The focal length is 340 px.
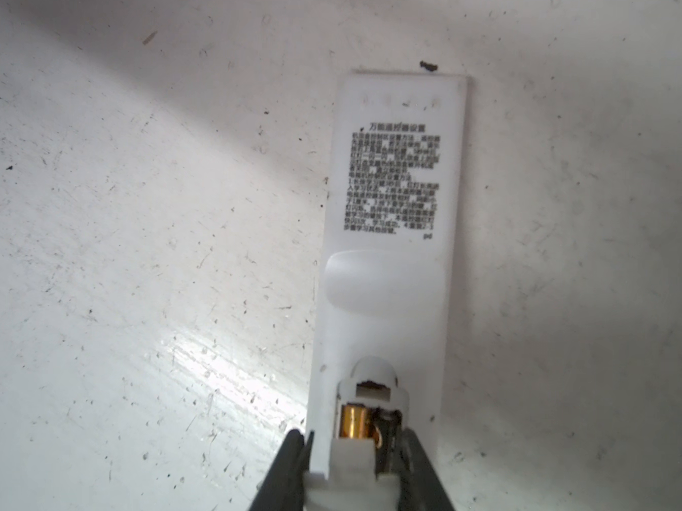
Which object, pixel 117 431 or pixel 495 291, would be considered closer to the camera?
pixel 495 291

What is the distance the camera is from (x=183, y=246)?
151mm

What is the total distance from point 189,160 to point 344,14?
89 millimetres

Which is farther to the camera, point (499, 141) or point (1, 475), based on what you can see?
point (1, 475)

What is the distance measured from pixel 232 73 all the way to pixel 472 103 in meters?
0.103

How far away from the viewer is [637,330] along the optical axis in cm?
12.5

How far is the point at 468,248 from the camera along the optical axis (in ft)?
0.442

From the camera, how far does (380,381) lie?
4.70 inches

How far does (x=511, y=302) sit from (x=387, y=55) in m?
0.107

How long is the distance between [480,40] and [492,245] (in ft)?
0.257

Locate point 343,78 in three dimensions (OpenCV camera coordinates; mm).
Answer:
(1, -70, 143)

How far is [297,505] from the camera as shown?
0.244ft

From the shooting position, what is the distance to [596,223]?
12.8 centimetres

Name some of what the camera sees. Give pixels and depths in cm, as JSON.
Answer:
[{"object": "batteries", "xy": [353, 421], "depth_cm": 11.8}, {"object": "white cover", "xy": [348, 505], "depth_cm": 8.4}]

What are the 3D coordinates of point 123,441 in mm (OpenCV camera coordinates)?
(-94, 76, 153)

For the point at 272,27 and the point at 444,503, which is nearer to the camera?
the point at 444,503

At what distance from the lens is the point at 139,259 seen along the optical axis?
15.4cm

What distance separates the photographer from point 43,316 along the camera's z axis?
0.160m
